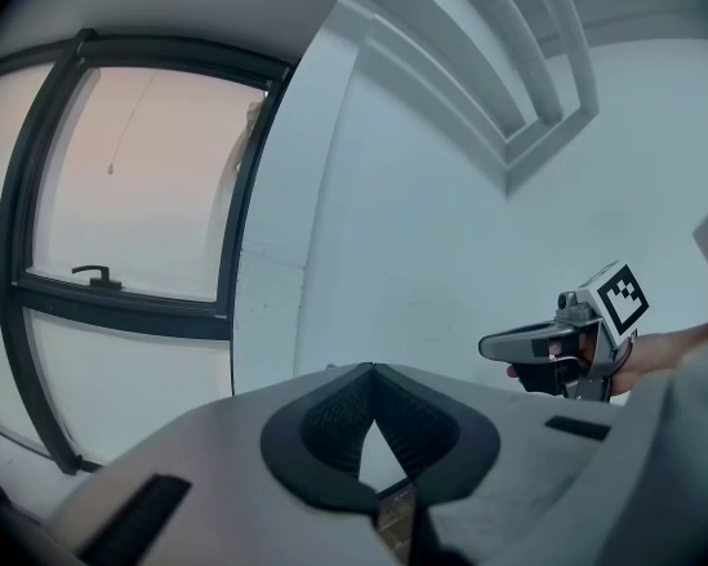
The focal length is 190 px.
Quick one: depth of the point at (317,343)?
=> 41 cm.
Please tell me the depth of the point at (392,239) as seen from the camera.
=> 46 cm.
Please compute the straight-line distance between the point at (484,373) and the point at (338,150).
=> 114 cm.
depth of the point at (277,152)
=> 27 cm.
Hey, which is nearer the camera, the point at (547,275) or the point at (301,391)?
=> The point at (301,391).
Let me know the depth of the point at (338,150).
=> 36 cm.
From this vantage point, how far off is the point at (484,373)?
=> 84 cm.
